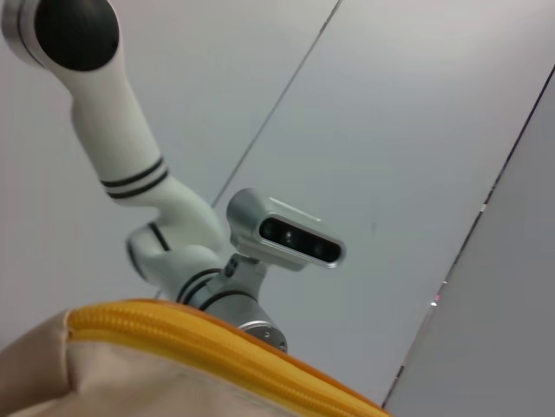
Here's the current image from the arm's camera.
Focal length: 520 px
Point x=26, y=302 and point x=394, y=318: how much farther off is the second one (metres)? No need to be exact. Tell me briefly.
About 0.17 m further away.
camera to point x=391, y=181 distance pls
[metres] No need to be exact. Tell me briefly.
0.88 m, roughly.
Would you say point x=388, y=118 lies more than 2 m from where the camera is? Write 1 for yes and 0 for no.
0
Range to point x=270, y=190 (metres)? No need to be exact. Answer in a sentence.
I'd say 0.81 m.
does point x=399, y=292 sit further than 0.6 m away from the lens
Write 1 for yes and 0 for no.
1
